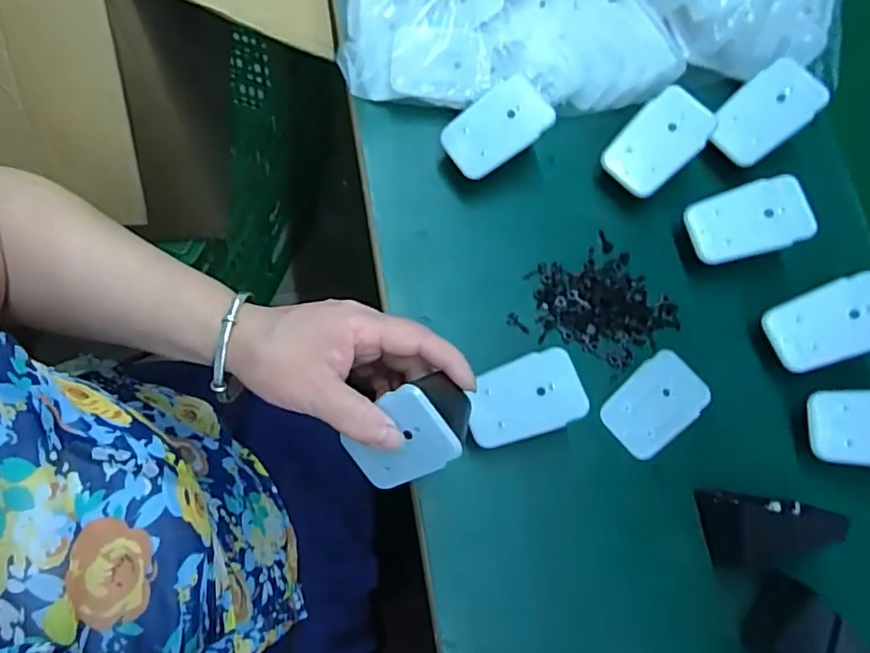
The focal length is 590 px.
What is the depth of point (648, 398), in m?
0.388
